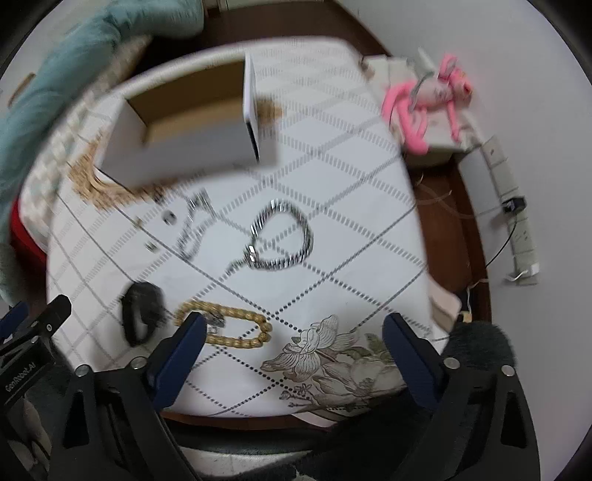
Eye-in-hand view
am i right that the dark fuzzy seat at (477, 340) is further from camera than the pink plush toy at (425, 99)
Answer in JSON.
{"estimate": false}

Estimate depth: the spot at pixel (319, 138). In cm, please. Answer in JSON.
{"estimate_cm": 23.2}

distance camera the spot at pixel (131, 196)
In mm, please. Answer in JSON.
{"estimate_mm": 222}

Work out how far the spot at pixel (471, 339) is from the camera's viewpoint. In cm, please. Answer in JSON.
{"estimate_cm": 17.3}

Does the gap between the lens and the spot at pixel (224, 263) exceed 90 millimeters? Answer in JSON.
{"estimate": true}

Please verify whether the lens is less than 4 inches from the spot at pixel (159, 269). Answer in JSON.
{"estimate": false}

